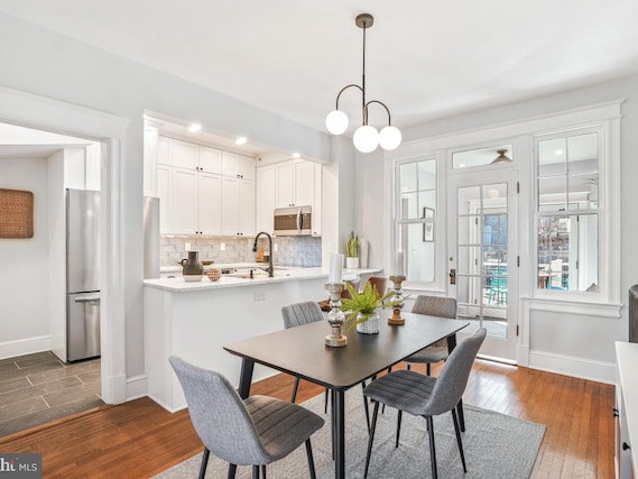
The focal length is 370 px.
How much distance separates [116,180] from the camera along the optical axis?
9.25 ft

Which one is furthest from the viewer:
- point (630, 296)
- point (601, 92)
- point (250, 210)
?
point (250, 210)

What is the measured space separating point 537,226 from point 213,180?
421 cm

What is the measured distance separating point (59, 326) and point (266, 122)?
3146mm

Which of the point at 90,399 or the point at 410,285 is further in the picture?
the point at 410,285

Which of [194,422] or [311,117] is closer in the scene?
[194,422]

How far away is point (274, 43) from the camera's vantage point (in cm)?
264

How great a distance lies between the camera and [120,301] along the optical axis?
2.86 meters

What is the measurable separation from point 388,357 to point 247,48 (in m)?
2.37

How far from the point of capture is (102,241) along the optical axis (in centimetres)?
286

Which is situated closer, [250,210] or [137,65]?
[137,65]

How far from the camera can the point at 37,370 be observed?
3.56 meters

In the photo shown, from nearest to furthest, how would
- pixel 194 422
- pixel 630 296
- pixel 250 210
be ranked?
1. pixel 194 422
2. pixel 630 296
3. pixel 250 210

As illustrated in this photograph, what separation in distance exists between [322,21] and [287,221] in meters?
3.32

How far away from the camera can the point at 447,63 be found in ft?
9.54

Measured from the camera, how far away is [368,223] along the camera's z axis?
16.0 feet

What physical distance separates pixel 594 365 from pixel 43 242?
5.90 metres

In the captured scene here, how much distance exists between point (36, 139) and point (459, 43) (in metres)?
3.93

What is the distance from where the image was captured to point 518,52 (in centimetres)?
271

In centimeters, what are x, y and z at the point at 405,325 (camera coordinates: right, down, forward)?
(58, 58, 243)

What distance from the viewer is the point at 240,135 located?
3.69 m

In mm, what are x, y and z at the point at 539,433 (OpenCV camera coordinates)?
(1458, 1280, 2396)

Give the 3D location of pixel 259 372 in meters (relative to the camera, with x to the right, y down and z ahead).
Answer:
(-0.55, 1.23, 3.39)
